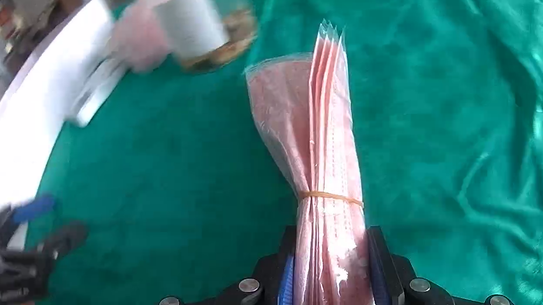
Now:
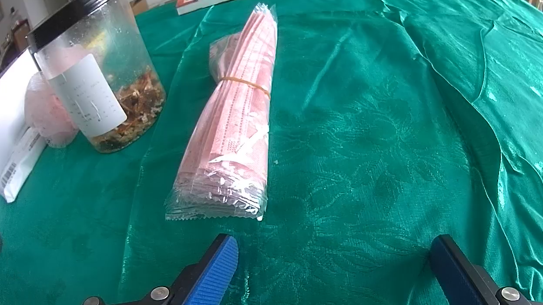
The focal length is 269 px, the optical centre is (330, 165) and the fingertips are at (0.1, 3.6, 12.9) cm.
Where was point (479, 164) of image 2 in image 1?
[521, 103]
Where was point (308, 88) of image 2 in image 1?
[385, 31]
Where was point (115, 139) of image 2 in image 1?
[211, 60]
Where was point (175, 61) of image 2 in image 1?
[261, 2]
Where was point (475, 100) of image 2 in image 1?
[521, 56]
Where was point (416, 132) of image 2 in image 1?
[473, 72]
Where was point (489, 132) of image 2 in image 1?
[531, 81]
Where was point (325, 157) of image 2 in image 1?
[402, 81]
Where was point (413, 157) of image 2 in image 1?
[470, 90]
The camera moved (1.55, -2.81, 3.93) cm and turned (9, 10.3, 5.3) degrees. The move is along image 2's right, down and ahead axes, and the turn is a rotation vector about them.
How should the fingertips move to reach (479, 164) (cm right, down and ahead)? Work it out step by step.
Match in image 1: (521, 103)
Lens distortion: too large to triangulate
Estimated depth ≈ 13.8 cm
Right of the camera ≈ 8.6 cm
Down from the camera ≈ -0.1 cm
Offset = (right, down, depth) − fingertips = (8.6, -0.1, 13.8) − (0.1, 3.6, 12.9) = (8.5, -3.7, 0.9) cm
Between the fingers? no
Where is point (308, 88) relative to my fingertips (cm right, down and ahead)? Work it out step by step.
Match in image 1: (385, 31)
Lens distortion: too large to triangulate
Estimated depth ≈ 18.2 cm
Right of the camera = (x − centre x) × depth ÷ focal length = (308 − 330) × 18.2 ÷ 269 = -1.5 cm
Down from the camera = (y − centre y) × depth ÷ focal length = (88 − 165) × 18.2 ÷ 269 = -5.2 cm
Offset = (right, down, depth) − fingertips = (-1.5, -5.2, 18.2) − (0.1, 3.6, 12.9) = (-1.6, -8.8, 5.3) cm
Between the fingers? no
